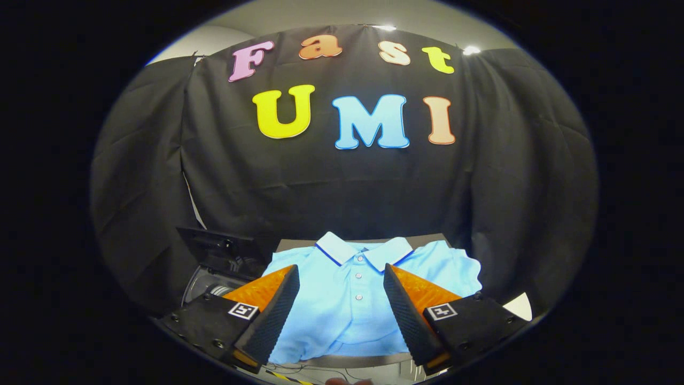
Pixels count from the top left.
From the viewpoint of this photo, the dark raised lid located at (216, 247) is 385 mm away.
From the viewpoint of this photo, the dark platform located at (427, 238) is 366 mm away.
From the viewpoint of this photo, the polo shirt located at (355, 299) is 214 mm away.
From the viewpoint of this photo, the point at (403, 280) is 113 mm away.
